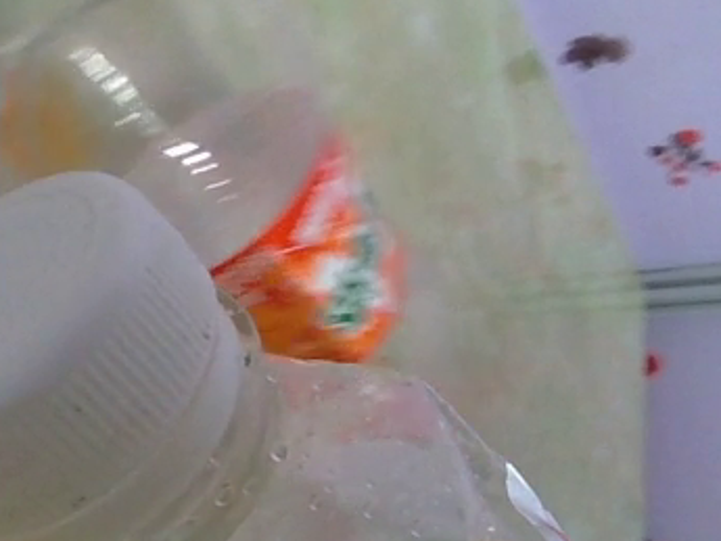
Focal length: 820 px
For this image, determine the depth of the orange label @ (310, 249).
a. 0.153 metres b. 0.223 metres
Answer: a
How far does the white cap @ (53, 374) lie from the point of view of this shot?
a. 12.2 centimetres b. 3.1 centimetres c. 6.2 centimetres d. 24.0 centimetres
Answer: c
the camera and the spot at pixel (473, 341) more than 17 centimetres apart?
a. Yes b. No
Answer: a
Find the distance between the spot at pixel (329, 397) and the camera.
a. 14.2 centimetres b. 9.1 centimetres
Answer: b
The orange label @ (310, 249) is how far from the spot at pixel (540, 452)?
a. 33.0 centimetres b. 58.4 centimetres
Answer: a
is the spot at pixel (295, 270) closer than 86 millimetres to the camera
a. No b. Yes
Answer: a
